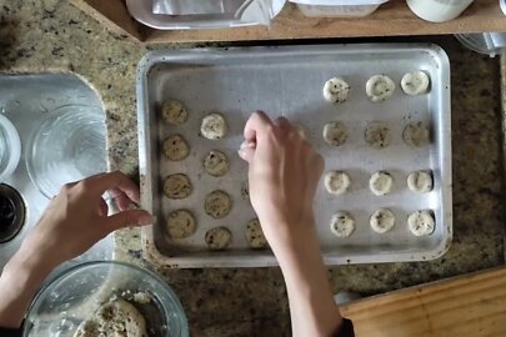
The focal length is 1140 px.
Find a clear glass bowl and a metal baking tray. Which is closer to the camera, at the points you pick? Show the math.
Clear glass bowl: pixel (68, 147), depth ≈ 161.2 cm
Metal baking tray: pixel (305, 109), depth ≈ 145.7 cm
Comparison: 145.7 < 161.2
Answer: metal baking tray
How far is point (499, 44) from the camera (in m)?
1.43
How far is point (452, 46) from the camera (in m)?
1.47
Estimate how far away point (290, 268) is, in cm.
126.6
